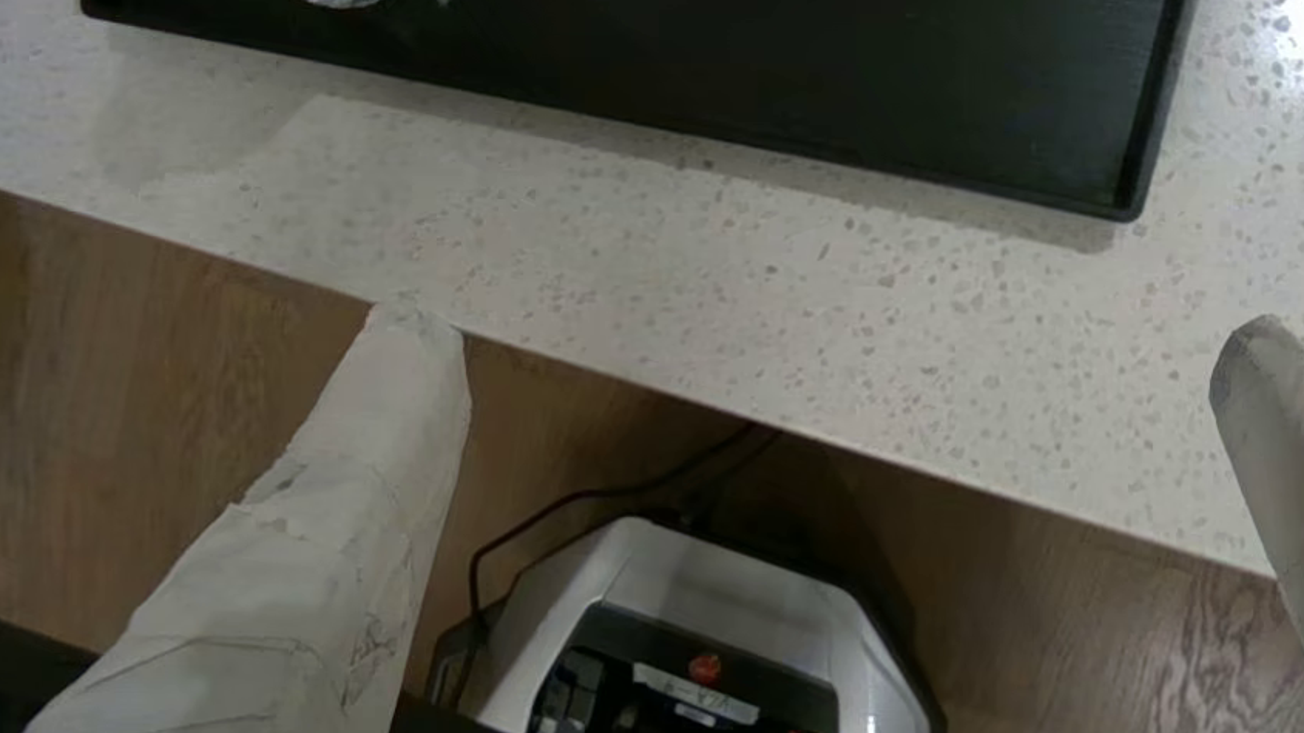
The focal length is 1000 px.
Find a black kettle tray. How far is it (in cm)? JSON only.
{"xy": [912, 22], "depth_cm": 28.4}
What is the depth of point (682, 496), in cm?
121.0
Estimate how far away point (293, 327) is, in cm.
132.0
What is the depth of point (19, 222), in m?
1.42
